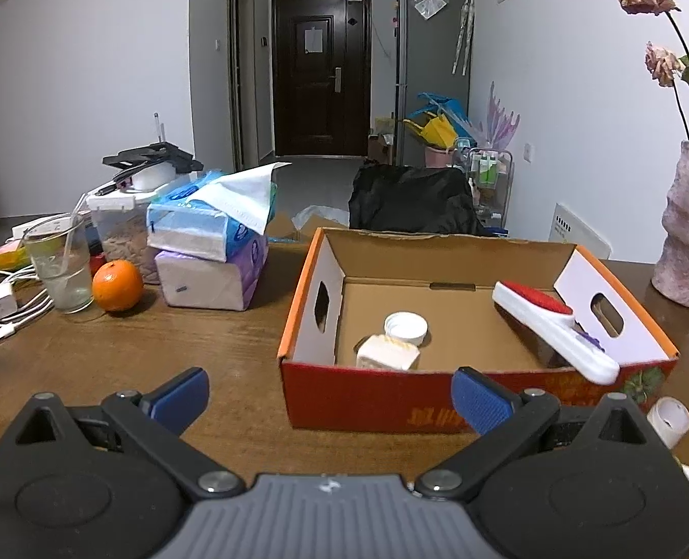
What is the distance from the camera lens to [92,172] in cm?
243.2

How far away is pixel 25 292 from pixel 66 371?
233 millimetres

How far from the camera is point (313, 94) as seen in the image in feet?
13.556

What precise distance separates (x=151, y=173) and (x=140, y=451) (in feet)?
1.365

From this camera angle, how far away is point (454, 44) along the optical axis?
235.9cm

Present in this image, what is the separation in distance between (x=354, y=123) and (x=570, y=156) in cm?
346.3

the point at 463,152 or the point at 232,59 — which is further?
the point at 232,59

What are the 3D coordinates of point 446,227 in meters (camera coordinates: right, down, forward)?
(0.397, -0.201, 1.437)

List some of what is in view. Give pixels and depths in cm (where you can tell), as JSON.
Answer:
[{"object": "white bottle", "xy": [392, 345], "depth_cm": 29.5}, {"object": "small white tube", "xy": [671, 419]}, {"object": "round orange", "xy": [118, 286], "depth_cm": 37.0}, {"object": "clear drinking glass", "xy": [59, 263]}]

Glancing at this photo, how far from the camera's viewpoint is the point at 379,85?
405.2cm

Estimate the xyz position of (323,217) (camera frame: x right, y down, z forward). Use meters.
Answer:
(-0.108, -0.326, 1.986)

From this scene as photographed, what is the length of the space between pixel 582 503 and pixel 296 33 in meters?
4.752

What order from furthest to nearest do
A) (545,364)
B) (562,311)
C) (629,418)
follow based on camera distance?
(545,364), (562,311), (629,418)

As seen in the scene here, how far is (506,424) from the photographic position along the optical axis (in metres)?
0.080

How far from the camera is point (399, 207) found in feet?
4.794

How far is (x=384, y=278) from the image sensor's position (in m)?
0.451

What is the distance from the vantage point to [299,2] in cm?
356.0

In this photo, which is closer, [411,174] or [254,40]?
[411,174]
